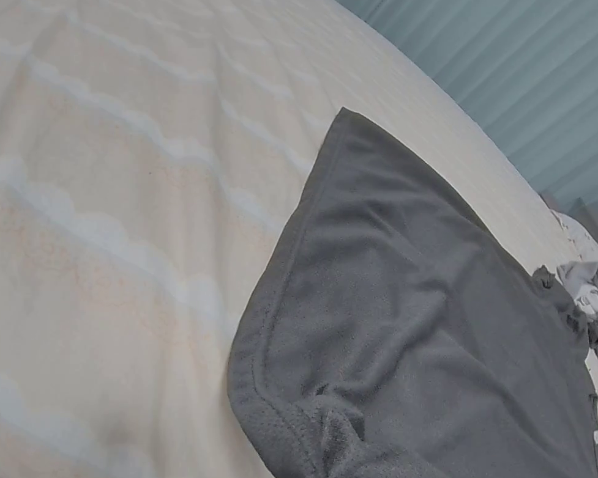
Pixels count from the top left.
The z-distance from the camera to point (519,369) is 10.0 inches.
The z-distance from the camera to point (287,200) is 8.5 inches.
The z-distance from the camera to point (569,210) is 64.7 inches.
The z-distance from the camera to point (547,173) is 61.2 inches.
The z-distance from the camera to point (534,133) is 56.9 inches.
